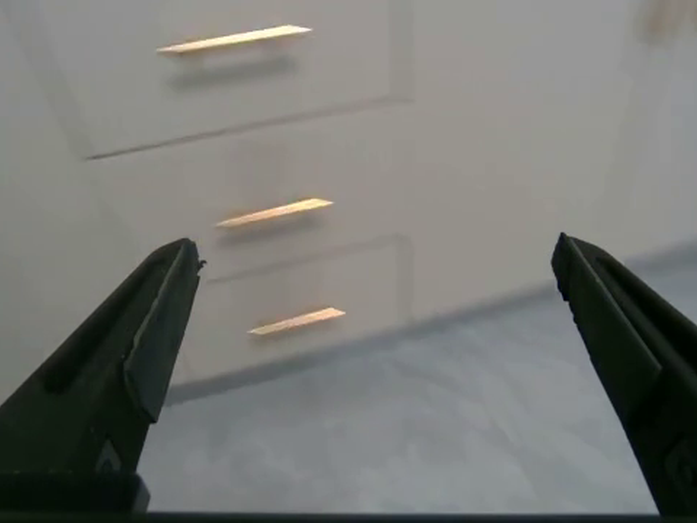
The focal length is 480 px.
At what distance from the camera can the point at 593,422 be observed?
82.6 centimetres

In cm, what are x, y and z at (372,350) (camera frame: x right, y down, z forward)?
(4.7, 17.9, 95.4)

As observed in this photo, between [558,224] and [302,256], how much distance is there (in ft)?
1.655

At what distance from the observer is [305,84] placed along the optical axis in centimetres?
61.1

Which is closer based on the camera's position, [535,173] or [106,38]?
[106,38]

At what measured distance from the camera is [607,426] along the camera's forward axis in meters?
0.825

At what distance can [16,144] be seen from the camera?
21.63 inches

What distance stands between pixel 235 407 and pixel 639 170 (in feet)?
2.876

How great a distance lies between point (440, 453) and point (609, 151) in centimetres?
60.0

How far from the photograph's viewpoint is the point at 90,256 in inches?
26.37

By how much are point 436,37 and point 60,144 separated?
49.0 centimetres

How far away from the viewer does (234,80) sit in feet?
1.907

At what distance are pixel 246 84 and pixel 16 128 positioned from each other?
26.8 centimetres

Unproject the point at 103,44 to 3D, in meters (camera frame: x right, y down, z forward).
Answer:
(-0.269, -0.238, 0.515)

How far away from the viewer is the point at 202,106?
59.0 cm

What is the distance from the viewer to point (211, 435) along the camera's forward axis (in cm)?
85.6

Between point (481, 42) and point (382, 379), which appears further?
point (382, 379)

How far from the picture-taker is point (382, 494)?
76.5 cm

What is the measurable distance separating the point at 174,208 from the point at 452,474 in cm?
60.5

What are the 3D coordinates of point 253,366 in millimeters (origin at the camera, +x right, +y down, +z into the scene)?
(-188, 208, 939)
